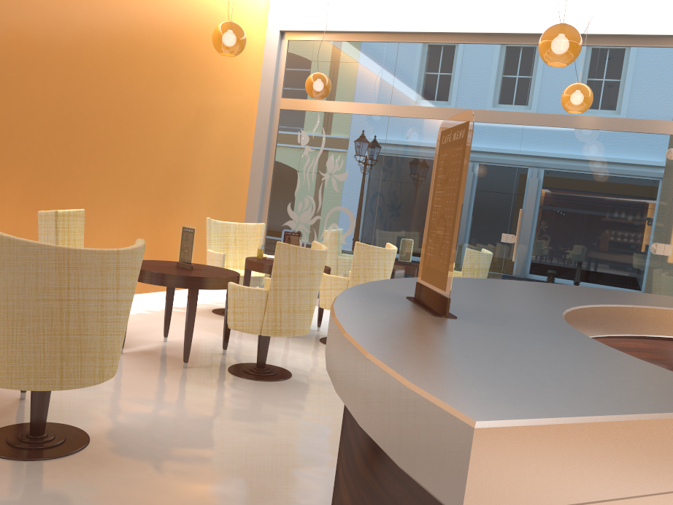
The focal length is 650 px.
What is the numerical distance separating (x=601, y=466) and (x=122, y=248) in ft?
8.46

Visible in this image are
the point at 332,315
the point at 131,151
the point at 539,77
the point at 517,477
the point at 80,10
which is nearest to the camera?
the point at 517,477

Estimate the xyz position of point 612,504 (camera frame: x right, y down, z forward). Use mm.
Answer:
(351, 320, 812)

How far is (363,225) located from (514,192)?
1.90 m

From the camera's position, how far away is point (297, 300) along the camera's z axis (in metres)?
4.54

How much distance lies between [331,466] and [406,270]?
4.86 meters

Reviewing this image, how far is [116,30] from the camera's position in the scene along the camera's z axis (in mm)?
6259

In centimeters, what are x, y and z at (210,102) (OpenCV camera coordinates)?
(-149, -178, 775)

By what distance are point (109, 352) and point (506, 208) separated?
5.45 metres

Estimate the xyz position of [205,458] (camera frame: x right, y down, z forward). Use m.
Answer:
(-0.64, 1.01, 3.16)

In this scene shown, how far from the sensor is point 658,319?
2.12m

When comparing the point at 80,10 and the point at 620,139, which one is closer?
the point at 80,10

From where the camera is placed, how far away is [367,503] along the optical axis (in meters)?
0.95

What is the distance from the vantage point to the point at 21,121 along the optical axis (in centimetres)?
546

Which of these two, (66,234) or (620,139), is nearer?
(66,234)

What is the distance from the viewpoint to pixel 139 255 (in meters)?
3.07

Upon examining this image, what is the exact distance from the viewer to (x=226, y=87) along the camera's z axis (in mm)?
7992

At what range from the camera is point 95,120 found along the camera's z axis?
619 cm

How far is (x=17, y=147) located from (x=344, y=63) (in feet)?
13.8

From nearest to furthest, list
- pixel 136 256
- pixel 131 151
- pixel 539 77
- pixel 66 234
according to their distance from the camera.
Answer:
pixel 136 256
pixel 66 234
pixel 131 151
pixel 539 77

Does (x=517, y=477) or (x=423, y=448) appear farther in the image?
(x=423, y=448)

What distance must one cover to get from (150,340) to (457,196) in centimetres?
460

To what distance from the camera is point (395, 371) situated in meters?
0.78
